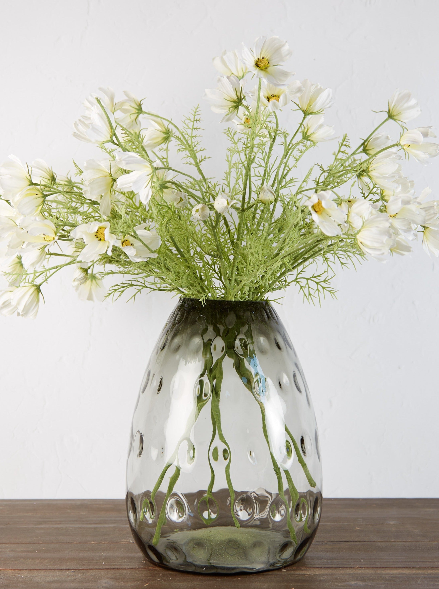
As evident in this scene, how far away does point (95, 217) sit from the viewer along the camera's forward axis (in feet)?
2.45

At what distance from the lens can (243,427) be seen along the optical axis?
716mm

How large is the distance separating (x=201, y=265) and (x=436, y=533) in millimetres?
536

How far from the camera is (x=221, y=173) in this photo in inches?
38.3

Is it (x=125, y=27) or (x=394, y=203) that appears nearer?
(x=394, y=203)

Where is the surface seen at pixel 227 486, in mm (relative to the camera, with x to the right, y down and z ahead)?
(9, 236, 717)

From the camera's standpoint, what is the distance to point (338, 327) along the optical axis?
1015 millimetres

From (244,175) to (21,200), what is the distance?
0.30 metres

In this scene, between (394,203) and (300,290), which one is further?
(300,290)

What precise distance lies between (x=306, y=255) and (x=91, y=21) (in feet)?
1.85

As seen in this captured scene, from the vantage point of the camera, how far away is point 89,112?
70cm

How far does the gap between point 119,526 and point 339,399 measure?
0.42 metres

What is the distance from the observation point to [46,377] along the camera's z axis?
1.01m

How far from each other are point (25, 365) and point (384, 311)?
63cm

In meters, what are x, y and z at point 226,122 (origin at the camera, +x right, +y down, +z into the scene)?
(0.01, -0.26, 0.89)

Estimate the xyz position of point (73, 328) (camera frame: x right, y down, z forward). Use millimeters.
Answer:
(-252, 58, 1001)

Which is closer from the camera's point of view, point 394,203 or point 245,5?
point 394,203

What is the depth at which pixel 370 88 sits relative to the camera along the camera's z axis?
0.99 metres

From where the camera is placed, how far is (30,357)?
1.00 m

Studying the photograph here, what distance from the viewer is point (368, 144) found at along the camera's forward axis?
0.73m

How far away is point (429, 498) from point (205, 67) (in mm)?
846
